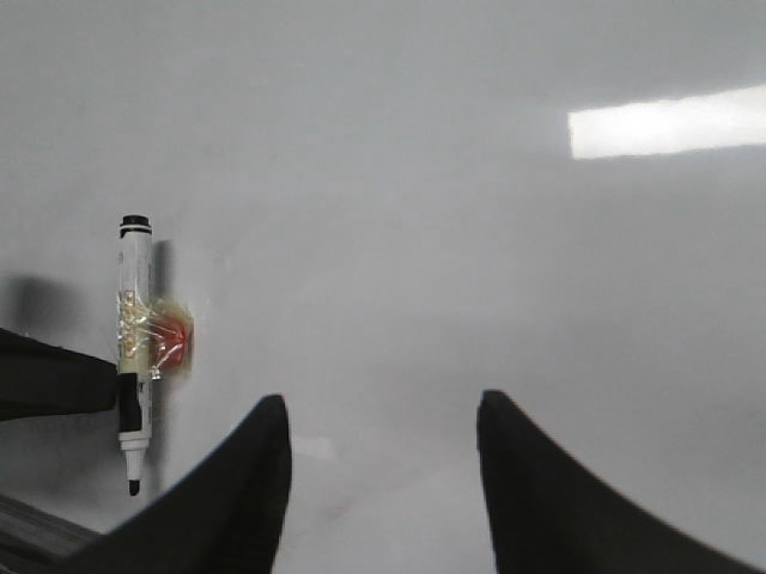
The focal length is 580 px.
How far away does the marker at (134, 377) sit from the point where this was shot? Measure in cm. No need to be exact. The camera is separated from the marker at (134, 377) by 30 cm.
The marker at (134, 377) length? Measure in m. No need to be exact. A ruler laid along the marker at (134, 377) would read about 0.15 m.
